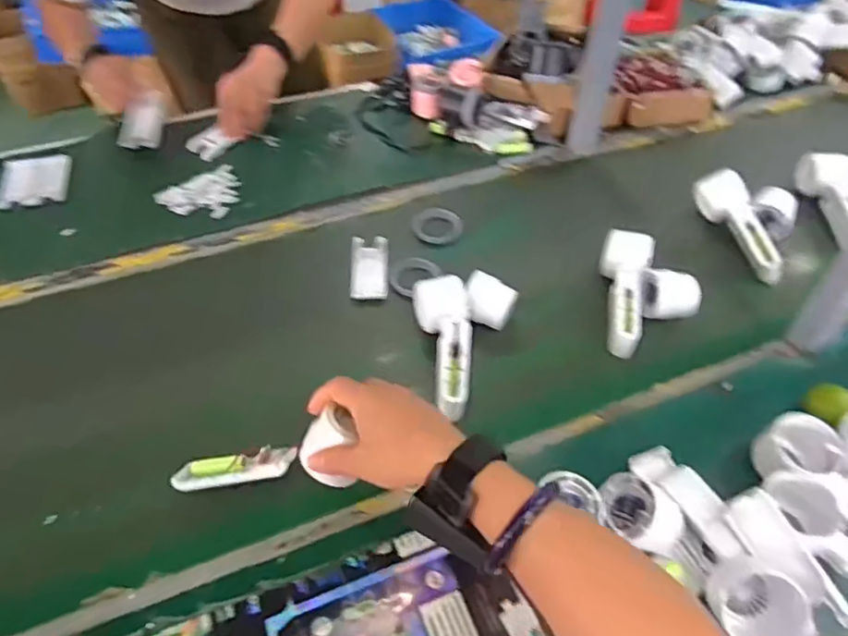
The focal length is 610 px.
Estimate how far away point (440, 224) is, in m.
0.805
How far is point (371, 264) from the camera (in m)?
0.747
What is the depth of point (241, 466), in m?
0.536
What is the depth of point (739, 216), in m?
0.759
